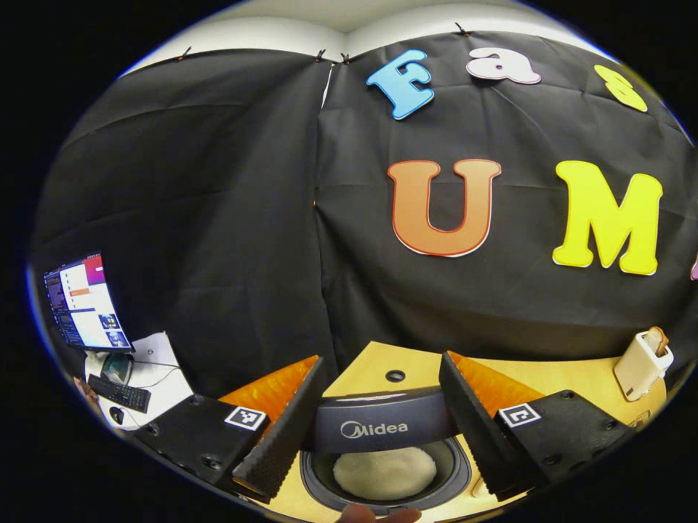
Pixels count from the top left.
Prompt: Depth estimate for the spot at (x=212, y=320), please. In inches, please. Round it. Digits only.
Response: 28

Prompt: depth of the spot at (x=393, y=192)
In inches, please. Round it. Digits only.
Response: 26

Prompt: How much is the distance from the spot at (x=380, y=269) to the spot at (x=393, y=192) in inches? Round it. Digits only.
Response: 11

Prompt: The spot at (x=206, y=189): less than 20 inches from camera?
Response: No

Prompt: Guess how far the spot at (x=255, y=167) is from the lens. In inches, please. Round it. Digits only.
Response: 26

